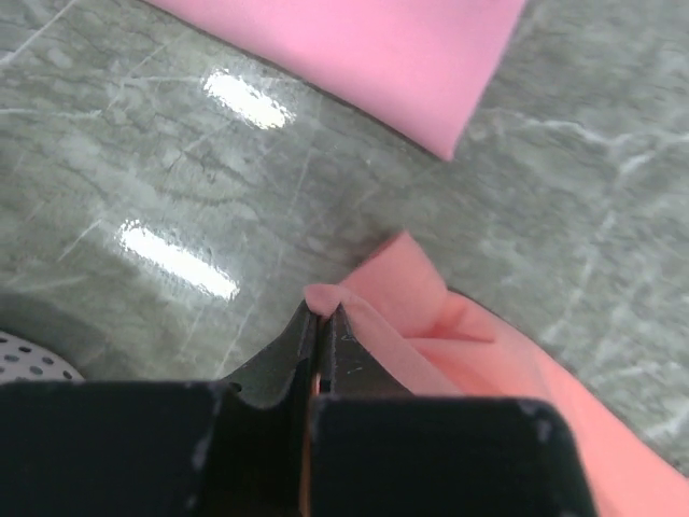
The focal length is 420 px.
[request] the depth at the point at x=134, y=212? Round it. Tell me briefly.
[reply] 8 in from the camera.
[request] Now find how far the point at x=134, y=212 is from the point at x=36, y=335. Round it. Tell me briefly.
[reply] Around 3 in, point to point.
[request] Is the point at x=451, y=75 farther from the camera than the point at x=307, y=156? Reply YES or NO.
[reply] NO
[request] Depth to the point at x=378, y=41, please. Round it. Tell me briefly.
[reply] Approximately 7 in.
